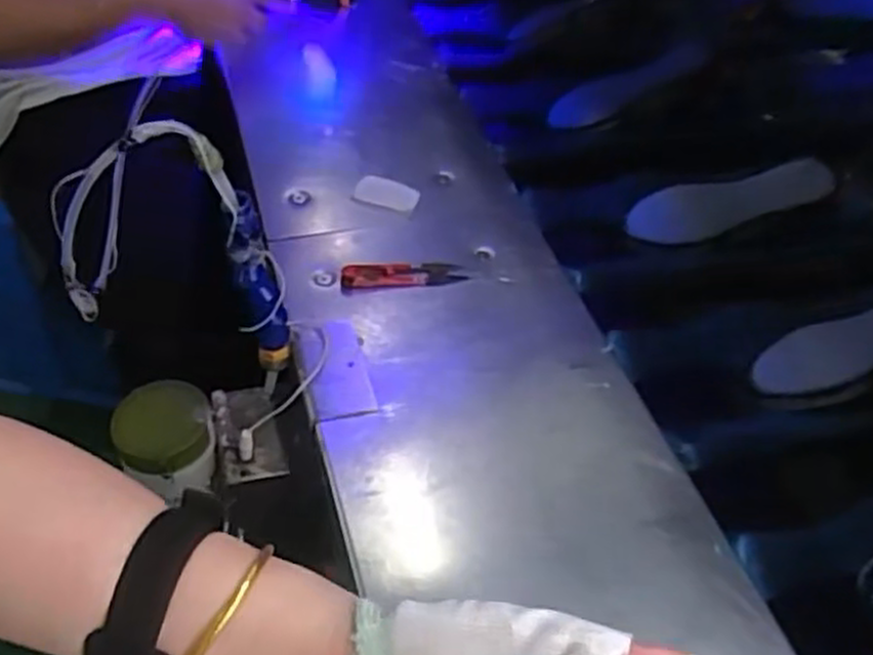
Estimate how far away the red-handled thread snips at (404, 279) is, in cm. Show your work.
Opposite edges: (338, 278), (467, 274)
True size ≈ 10.4 cm
Apparent size = √((467 − 338)² + (278 − 274)²) = 129 px
Focal length ≈ 820 px
Depth = focal length × true size / apparent size = 820 × 10.4 / 129 = 66.1 cm
